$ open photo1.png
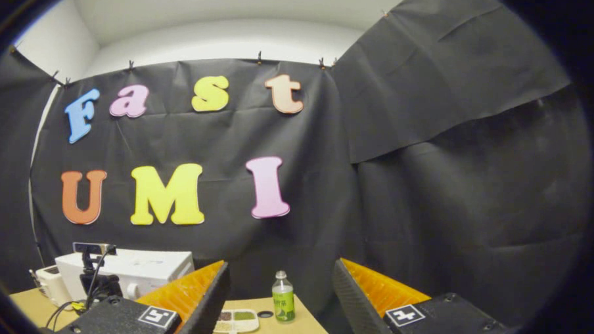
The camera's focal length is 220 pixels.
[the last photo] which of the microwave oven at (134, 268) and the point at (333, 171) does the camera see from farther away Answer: The point at (333, 171).
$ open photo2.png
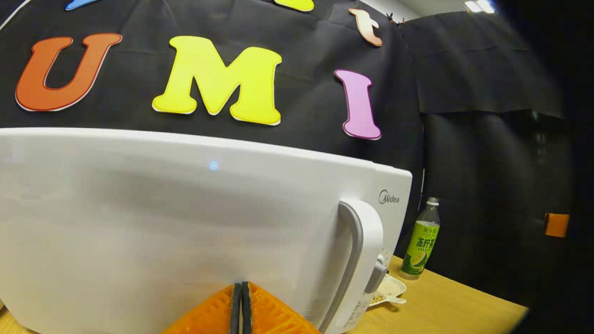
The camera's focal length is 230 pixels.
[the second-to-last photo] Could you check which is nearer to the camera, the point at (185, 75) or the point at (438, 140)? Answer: The point at (438, 140).
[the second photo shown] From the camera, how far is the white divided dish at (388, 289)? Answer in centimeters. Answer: 34.6 cm.
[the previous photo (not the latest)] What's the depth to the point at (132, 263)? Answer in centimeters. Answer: 39.8 cm.
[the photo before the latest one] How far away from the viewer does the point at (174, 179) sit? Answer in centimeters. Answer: 80.4 cm.
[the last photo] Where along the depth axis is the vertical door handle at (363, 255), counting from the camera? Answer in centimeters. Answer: 12.9 cm.
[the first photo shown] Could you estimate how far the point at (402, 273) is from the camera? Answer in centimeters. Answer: 64.0 cm.
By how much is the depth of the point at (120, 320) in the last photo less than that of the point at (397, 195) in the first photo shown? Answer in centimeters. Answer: 65.3 cm.
